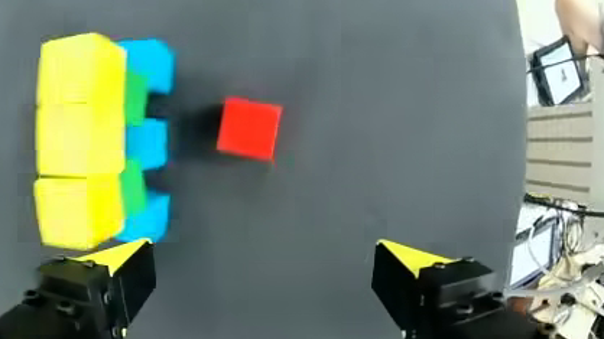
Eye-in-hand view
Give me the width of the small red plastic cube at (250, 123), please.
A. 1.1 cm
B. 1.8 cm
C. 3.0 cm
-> C
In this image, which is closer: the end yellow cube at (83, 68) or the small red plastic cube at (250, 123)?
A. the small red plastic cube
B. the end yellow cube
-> B
